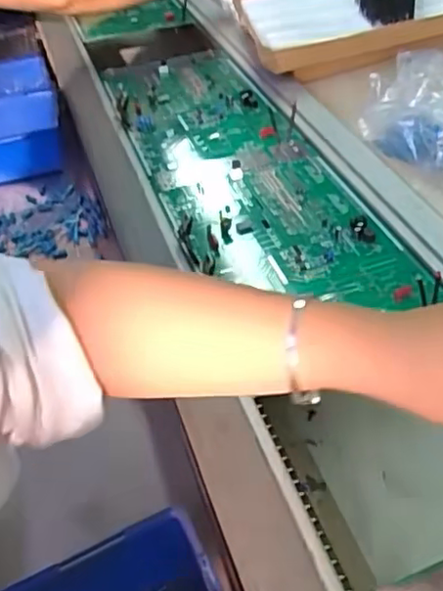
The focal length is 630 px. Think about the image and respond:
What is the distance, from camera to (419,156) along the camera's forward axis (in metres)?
0.66

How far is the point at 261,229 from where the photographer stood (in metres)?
0.62

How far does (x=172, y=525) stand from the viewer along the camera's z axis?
0.38 m

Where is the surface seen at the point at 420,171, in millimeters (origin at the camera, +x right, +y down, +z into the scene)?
(216, -134, 661)

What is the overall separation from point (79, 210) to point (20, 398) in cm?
46.5

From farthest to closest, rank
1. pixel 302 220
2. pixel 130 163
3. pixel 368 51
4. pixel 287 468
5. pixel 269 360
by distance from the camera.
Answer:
pixel 368 51, pixel 130 163, pixel 302 220, pixel 287 468, pixel 269 360

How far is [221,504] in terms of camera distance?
1.278ft

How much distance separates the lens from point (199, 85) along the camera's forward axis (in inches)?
35.67

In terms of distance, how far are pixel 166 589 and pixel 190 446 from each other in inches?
3.46

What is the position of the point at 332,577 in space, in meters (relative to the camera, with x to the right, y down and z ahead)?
(0.063, 0.157, 0.351)

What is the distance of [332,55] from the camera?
83.1 cm

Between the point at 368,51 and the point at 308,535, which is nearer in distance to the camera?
the point at 308,535

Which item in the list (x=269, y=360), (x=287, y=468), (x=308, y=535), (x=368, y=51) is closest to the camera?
(x=269, y=360)

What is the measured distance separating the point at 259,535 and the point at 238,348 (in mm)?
115

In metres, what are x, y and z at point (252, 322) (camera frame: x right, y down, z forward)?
(0.018, 0.014, 0.337)

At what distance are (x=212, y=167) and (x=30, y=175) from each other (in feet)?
0.89

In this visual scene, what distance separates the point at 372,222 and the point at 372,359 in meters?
0.30

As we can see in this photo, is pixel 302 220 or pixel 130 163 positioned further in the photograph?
pixel 130 163

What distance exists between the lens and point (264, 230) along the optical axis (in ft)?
2.02

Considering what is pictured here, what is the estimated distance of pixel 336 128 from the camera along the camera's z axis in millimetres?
760

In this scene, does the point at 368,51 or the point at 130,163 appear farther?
the point at 368,51

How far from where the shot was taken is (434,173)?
646mm

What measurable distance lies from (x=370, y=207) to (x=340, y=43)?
301mm
